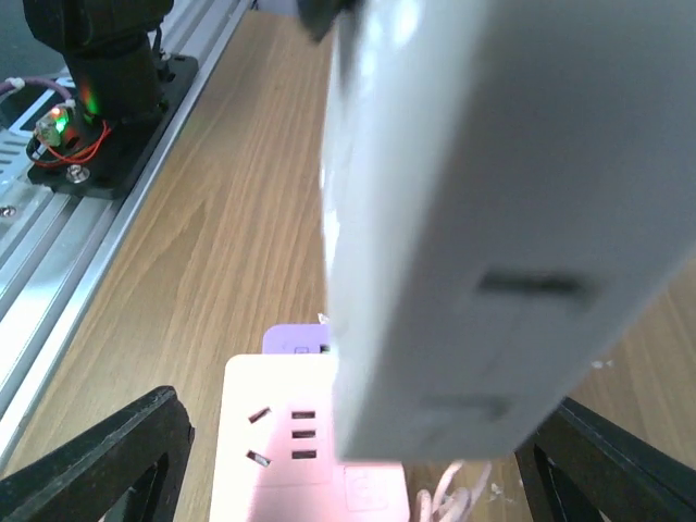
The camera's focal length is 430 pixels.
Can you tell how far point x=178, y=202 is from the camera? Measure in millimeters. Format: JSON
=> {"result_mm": 313}
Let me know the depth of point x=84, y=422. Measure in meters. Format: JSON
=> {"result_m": 0.214}
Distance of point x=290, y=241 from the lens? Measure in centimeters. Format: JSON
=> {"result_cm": 30.3}
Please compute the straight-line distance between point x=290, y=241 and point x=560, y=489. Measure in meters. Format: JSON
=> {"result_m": 0.245}
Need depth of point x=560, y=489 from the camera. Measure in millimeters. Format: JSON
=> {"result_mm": 79}
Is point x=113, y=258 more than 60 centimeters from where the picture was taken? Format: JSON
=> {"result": false}
